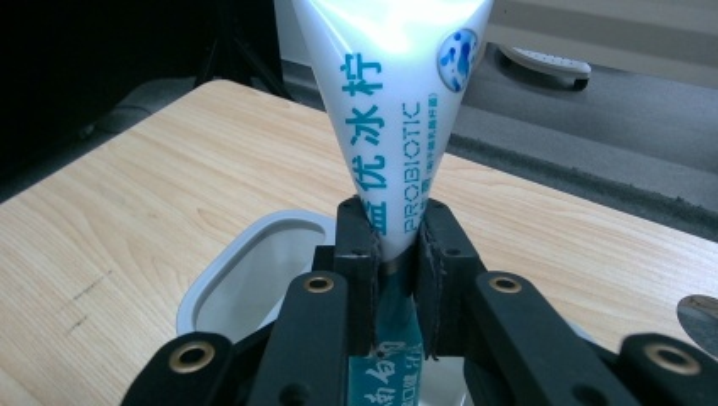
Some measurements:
- Tell me if the white toothpaste tube near (390,102) is beyond 4 inches from the camera.
- Nope
- Of the point at (549,44) and the white container near (246,246), which has the smaller depth?
- The white container near (246,246) is closer.
- Which one is deeper in the image, the point at (109,127) or the point at (407,17)?
- I think the point at (109,127).
- depth of the point at (608,151)
- That's 49.9 inches.
- What's the distance from my viewpoint to the point at (134,78)?
- Its depth is about 54.9 inches.
- How far away does the point at (36,322) sit from the point where this was shot?
- Close to 9.8 inches.
- What depth does the camera see the point at (588,151) at?
- Around 49.9 inches.
- What's the length of the vector from the white container near (246,246) to the white toothpaste tube near (390,102)?
- About 4.4 inches.
